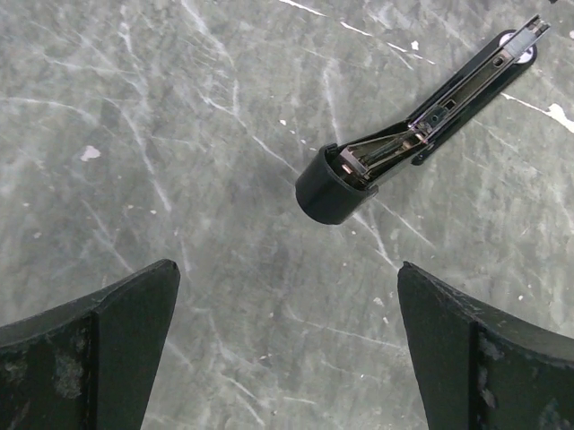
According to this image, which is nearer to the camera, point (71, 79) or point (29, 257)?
point (29, 257)

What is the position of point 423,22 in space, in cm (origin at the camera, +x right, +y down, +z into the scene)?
(11.3, -15.9, 31.4)

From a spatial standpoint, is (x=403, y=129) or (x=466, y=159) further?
(x=466, y=159)

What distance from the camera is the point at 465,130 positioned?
29.2 centimetres

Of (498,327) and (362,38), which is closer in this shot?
(498,327)

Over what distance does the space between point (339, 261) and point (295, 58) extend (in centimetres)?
16.0

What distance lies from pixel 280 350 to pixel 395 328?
0.256 feet

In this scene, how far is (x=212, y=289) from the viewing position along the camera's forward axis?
255mm

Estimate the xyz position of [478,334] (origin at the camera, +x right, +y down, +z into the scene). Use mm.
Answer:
(40, 25, 79)

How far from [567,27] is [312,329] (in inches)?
13.11

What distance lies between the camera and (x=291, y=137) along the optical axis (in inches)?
11.18

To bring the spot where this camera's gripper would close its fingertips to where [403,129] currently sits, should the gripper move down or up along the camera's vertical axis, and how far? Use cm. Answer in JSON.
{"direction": "up", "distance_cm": 7.6}

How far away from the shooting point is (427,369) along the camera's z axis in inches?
4.40

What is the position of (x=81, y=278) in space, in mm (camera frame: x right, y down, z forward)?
(-132, 41, 253)

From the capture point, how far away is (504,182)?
283 mm

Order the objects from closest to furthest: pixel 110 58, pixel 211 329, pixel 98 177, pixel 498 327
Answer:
pixel 498 327, pixel 211 329, pixel 98 177, pixel 110 58

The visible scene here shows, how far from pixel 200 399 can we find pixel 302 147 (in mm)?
180

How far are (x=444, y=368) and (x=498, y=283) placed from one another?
200mm

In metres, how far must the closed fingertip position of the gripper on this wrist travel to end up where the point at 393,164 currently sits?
0.092

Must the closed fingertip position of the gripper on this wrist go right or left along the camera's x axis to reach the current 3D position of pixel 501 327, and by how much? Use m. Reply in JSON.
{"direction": "right", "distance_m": 0.046}

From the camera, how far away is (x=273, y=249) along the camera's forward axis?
0.864 ft

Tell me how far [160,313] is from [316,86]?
8.67 inches

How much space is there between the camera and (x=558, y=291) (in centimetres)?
26.5

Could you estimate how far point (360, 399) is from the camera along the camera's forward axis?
24.3 centimetres

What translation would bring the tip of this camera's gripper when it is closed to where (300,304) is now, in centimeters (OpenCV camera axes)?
(0.9, 4.1, 10.6)

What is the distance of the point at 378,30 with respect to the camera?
310 millimetres

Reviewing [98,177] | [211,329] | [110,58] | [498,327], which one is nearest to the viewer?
[498,327]
